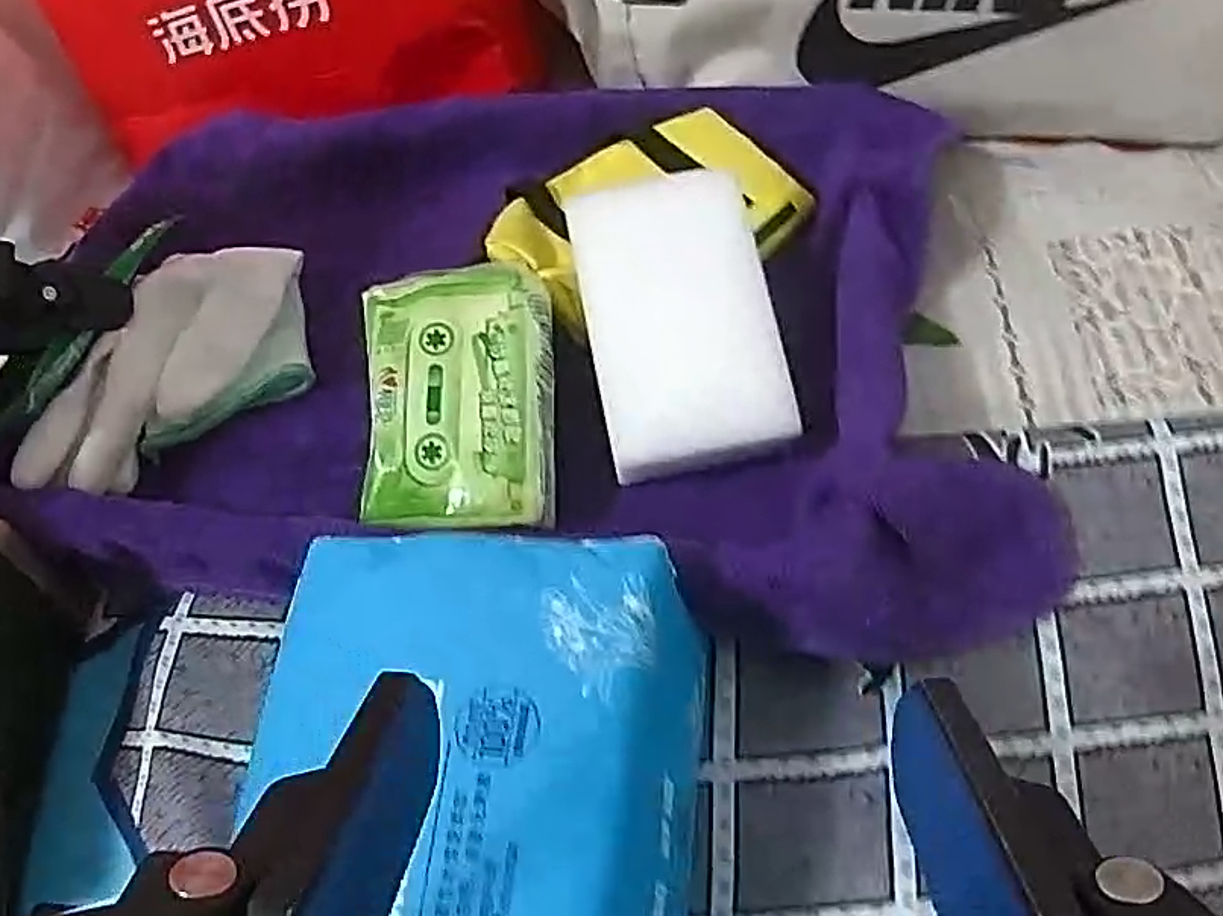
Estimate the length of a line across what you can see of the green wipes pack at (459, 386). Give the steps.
Actual span ~ 5.2 cm
Opposite edges: (367, 384), (552, 388)
Span in pixels = sqrt((552 - 367)**2 + (388 - 384)**2) = 185 px
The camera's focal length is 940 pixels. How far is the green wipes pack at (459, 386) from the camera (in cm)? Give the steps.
Distance from the camera = focal length * actual span / span in pixels = 940 * 5.2 / 185 = 26.4 cm
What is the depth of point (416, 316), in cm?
25.7
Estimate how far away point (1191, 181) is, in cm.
32.6
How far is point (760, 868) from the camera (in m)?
0.200
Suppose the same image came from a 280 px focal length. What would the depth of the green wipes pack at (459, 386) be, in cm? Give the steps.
Distance from the camera = focal length * actual span / span in pixels = 280 * 5.2 / 185 = 7.9 cm
